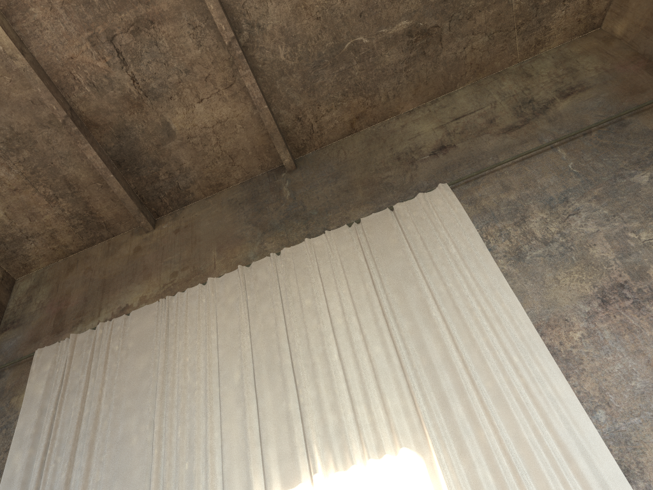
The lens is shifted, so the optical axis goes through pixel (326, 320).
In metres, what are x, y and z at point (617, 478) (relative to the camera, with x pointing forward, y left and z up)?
(5.30, -2.75, -1.49)

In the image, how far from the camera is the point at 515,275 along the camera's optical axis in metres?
7.47

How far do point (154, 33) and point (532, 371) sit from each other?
8.05 meters

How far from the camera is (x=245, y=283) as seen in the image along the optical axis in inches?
360

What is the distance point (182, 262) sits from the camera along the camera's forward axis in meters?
10.4

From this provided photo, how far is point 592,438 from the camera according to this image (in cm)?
562

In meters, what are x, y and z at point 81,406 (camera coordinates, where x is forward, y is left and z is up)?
(8.57, 3.74, -1.31)

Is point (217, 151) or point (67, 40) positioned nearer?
point (67, 40)

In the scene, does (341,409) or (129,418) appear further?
(129,418)

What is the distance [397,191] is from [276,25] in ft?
11.5

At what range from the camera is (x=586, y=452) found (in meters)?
5.54

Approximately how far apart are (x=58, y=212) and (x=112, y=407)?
511 cm

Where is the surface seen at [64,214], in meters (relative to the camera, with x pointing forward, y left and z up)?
(11.36, 5.32, 2.16)

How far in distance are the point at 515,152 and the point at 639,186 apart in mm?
2064

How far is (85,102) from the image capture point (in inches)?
391

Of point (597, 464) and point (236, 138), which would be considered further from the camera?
point (236, 138)

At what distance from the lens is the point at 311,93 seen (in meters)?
10.5

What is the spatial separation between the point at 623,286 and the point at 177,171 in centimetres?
827

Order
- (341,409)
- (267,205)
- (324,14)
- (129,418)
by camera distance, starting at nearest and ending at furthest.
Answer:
(341,409), (129,418), (324,14), (267,205)

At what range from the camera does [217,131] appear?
1069cm

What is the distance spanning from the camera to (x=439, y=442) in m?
6.17

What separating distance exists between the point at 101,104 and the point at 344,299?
19.3ft

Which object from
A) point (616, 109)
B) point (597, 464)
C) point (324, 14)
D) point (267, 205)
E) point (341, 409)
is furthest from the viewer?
point (267, 205)
